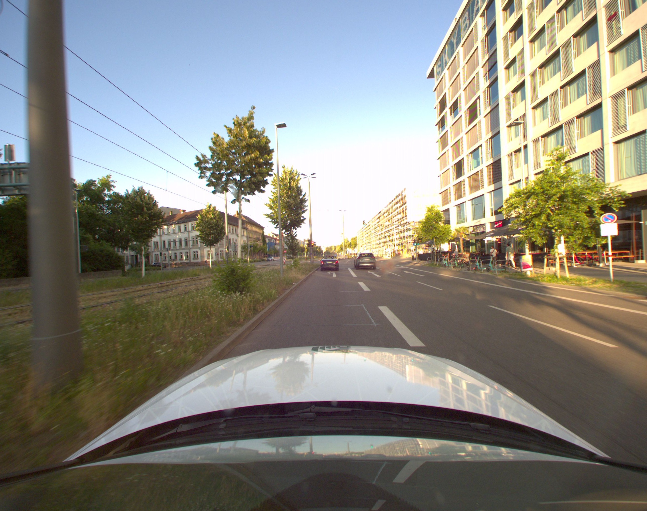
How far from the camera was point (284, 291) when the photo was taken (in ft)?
31.4

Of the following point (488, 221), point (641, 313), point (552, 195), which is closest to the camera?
point (641, 313)

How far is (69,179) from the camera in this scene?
8.65 ft

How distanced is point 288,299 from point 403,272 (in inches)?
515

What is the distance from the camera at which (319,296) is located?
882cm

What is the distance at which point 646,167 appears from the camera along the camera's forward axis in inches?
527

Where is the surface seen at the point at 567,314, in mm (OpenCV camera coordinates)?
(5742, 1419, 5799)

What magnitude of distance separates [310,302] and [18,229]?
28.1 meters

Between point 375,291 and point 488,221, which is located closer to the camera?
point 375,291

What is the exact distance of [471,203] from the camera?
112ft

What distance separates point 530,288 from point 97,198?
6582cm

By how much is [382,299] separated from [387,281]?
5172 millimetres

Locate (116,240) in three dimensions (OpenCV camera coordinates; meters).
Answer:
(-44.02, -2.79, 50.45)

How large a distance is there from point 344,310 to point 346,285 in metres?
5.06

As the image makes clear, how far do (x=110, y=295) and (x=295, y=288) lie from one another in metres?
7.72

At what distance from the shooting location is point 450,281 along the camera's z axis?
1266 centimetres

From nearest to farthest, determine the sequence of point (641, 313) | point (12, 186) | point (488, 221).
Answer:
point (641, 313)
point (12, 186)
point (488, 221)

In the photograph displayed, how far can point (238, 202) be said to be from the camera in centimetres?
752

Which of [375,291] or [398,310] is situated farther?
[375,291]

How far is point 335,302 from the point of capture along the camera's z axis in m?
7.59

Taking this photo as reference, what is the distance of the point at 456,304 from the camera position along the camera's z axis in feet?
23.4

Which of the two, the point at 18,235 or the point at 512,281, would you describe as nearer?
the point at 512,281

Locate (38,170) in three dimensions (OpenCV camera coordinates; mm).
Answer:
(-3023, -862, 2527)
